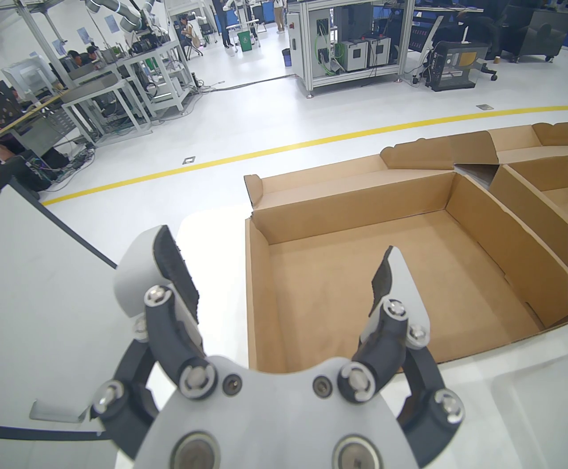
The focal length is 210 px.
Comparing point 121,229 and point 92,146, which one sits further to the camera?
point 92,146

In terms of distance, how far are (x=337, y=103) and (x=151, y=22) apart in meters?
2.975

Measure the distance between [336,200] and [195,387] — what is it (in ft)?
0.970

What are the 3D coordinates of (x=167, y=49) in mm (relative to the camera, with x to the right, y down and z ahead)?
(-1634, -2797, 2971)

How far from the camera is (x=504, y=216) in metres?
0.236

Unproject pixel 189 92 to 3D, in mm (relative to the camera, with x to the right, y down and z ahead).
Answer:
(-1585, -2609, 3715)

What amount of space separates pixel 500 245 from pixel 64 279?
0.732 m

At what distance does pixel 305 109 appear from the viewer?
8.201ft

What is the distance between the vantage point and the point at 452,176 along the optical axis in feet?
0.984

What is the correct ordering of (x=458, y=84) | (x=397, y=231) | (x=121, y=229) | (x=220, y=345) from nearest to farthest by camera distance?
1. (x=220, y=345)
2. (x=397, y=231)
3. (x=121, y=229)
4. (x=458, y=84)

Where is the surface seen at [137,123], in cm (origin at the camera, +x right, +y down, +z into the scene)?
(-198.7, -161.3, 290.9)

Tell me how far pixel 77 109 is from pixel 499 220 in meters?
4.468

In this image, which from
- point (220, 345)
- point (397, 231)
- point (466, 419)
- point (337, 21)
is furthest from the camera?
point (337, 21)

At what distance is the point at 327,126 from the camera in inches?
83.78

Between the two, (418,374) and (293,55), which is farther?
(293,55)

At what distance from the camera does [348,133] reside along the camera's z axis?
197.9 centimetres

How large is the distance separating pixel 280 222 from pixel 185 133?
9.550 feet

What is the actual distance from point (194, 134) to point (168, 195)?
123.1 centimetres

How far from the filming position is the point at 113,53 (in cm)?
288.9

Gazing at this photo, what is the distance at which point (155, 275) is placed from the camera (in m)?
0.082

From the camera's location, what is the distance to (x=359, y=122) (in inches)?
81.76

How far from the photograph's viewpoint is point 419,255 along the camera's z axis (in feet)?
0.949

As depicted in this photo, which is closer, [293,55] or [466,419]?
[466,419]
